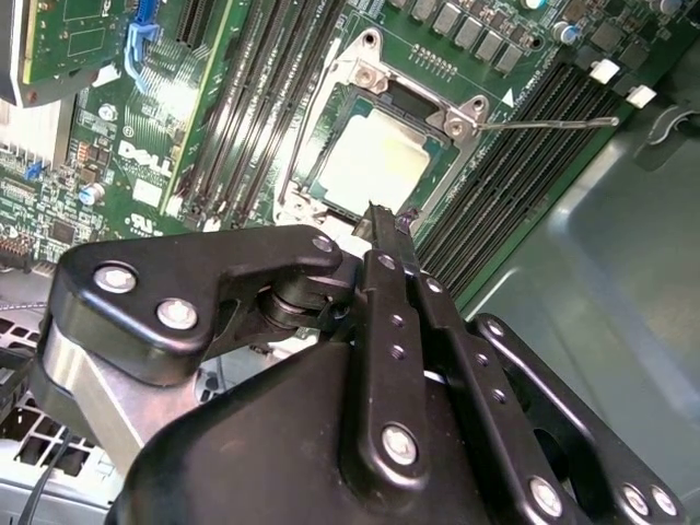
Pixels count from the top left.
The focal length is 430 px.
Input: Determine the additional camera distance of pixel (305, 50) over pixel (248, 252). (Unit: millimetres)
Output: Looks like 87 mm.
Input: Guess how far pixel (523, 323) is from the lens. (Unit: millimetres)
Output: Roughly 207 mm from the viewpoint.
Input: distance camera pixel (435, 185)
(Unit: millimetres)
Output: Close to 215 mm.
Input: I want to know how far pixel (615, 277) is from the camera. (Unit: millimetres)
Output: Estimated at 172 mm.
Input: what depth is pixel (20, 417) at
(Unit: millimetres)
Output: 240 mm or so.
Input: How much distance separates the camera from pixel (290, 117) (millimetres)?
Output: Estimated at 197 mm.
